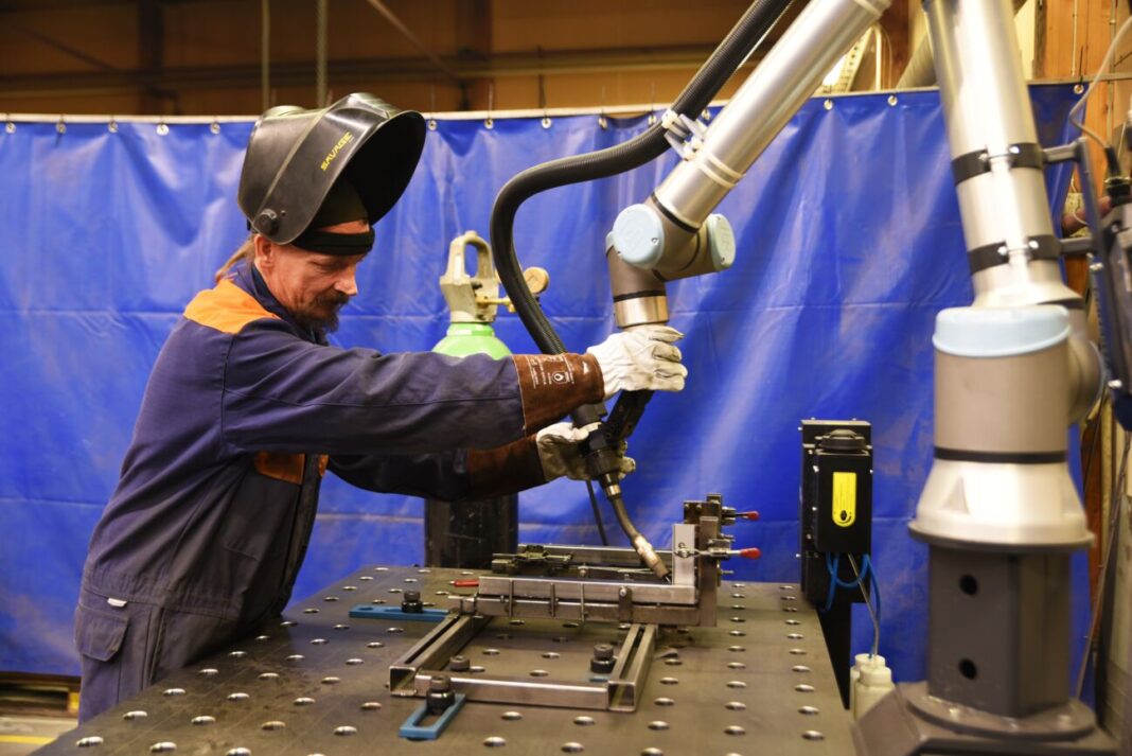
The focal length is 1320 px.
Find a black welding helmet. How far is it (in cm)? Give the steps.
Position in the image: (326, 157)
Endpoints: (237, 196), (423, 126)
Span in pixels = √((423 − 237)² + (196 − 126)²) = 199 px
Real span ≈ 33.9 cm
Distance from the camera = focal length × real span ÷ span in pixels = 1320 × 33.9 ÷ 199 = 224.9 cm
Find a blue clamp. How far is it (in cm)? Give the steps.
Position in the image: (396, 614)
Endpoints: (350, 611), (446, 616)
Span in pixels = √((446 − 350)² + (616 − 611)²) = 96 px
Real span ≈ 17.4 cm
Distance from the camera = focal length × real span ÷ span in pixels = 1320 × 17.4 ÷ 96 = 239.2 cm
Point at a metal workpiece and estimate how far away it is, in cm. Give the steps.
Position in the image: (613, 577)
Endpoints: (454, 602), (732, 552)
Span in pixels = √((732 − 454)² + (602 − 552)²) = 282 px
Real span ≈ 47.5 cm
Distance from the camera = focal length × real span ÷ span in pixels = 1320 × 47.5 ÷ 282 = 222.3 cm
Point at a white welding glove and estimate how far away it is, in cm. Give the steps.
Position in the image: (568, 452)
Endpoints: (534, 441), (635, 469)
Span in pixels = √((635 − 534)² + (469 − 441)²) = 105 px
Real span ≈ 19.7 cm
Distance from the camera = focal length × real span ÷ span in pixels = 1320 × 19.7 ÷ 105 = 247.7 cm
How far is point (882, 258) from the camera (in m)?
3.525
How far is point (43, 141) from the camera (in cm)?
393.6
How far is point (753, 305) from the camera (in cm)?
359.1
